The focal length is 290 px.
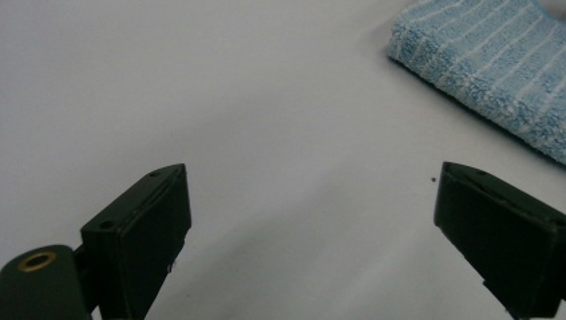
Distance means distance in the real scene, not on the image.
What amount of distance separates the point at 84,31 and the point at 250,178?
0.178 metres

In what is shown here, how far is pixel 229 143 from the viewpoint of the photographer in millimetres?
168

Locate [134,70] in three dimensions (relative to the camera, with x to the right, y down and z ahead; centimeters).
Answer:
(-10.1, -6.1, 19.6)

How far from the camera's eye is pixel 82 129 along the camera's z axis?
6.48 inches

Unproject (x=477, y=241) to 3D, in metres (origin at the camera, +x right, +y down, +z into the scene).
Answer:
(0.052, 0.022, 0.078)

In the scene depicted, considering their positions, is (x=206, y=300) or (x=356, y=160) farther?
(x=356, y=160)

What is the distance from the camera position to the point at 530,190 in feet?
0.552

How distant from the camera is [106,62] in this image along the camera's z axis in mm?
198

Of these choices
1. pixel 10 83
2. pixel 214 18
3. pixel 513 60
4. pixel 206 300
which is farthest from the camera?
pixel 214 18

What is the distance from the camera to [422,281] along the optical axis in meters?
0.133

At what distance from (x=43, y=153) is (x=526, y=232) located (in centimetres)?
20.3

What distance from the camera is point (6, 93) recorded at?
0.571ft

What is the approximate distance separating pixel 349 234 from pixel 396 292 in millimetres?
32

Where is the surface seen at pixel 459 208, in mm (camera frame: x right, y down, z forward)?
(51, 14, 83)

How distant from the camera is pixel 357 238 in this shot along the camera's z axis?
142 mm

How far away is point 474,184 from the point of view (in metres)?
0.079

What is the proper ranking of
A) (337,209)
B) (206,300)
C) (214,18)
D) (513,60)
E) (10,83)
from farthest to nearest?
(214,18), (513,60), (10,83), (337,209), (206,300)

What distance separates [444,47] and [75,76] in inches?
9.71

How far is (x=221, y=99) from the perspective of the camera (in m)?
0.187

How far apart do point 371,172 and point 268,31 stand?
145 millimetres

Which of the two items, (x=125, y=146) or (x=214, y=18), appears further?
(x=214, y=18)

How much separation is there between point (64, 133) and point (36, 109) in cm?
2.8
